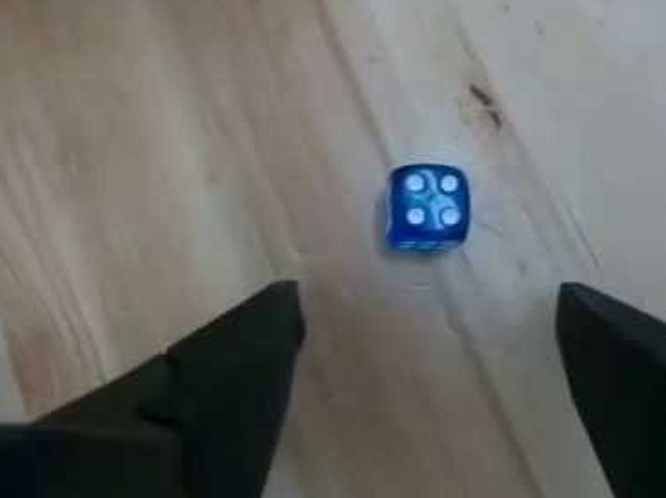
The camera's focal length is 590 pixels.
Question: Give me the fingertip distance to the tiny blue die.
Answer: 1.8 cm

